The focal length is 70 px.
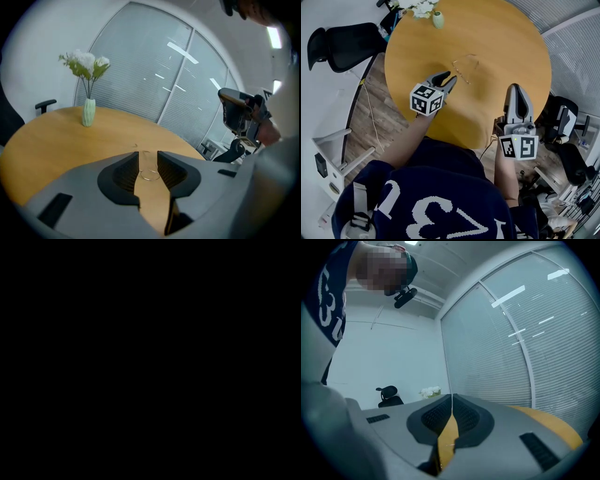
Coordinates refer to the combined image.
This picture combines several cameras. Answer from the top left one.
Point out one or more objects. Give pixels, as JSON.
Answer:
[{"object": "glasses", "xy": [150, 174]}]

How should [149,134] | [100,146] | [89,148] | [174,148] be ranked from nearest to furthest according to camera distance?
1. [89,148]
2. [100,146]
3. [174,148]
4. [149,134]

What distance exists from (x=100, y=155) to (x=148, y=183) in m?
0.160

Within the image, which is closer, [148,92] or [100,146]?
[100,146]

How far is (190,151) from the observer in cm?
43.3

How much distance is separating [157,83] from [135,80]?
246 millimetres

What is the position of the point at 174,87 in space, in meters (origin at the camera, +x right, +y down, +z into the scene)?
(0.304, -0.381, 0.789)

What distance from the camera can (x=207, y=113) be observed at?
3.351 ft

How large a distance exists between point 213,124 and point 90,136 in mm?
1810

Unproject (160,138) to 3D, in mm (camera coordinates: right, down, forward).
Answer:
(77, 132, 459)

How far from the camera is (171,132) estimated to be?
702 mm

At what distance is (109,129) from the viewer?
320 millimetres

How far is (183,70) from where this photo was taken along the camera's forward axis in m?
0.736

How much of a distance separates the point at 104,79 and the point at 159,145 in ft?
2.708

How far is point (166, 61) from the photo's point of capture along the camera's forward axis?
676 mm

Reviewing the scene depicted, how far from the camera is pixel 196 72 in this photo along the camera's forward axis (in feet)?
2.524

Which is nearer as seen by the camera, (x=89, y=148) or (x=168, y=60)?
(x=89, y=148)

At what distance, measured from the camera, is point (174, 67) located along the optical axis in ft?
2.356
